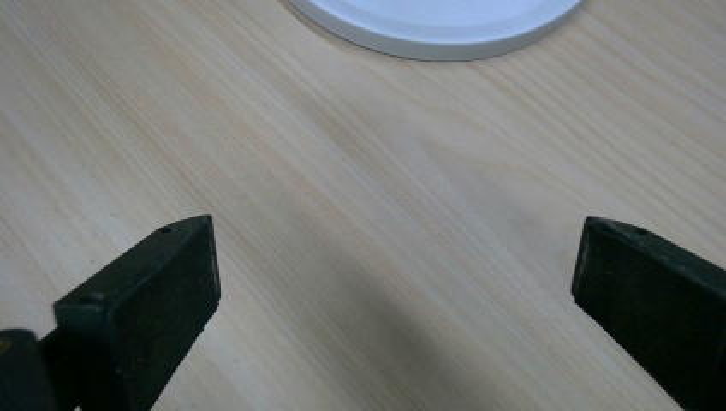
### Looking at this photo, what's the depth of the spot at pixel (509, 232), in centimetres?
16.8 cm

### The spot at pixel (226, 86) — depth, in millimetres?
185 mm

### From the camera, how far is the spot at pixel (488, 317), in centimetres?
15.7 cm

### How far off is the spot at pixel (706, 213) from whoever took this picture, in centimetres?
17.4 cm

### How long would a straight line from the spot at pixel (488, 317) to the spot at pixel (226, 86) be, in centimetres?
16.4 cm

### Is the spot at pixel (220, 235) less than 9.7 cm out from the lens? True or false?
false

